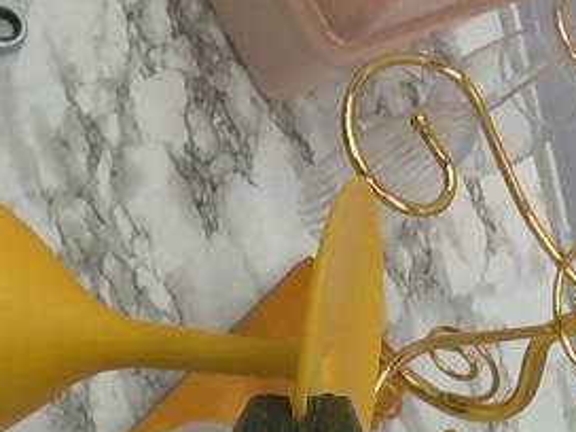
I'm trying to tell which is farther from the camera, point (291, 424) or point (418, 291). Of point (291, 424) and point (418, 291), the one farther from the camera is point (418, 291).
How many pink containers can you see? One pink container
Please report the distance between the lens and point (15, 56). Report lengths in mm. The photo places point (15, 56) at a depth of 569 mm.
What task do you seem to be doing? I seem to be gripping a yellow goblet by its base to move it.
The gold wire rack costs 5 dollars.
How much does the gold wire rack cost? The gold wire rack costs 5 dollars.
i need the depth for the foot disc located at (344, 293)
Report lengths in mm. The foot disc located at (344, 293) is at a depth of 160 mm.
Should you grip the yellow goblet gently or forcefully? Gently
Is it point (329, 367) or point (128, 295) that's closer to the camera? Weighing point (329, 367) against point (128, 295) for camera distance, the nearer is point (329, 367).
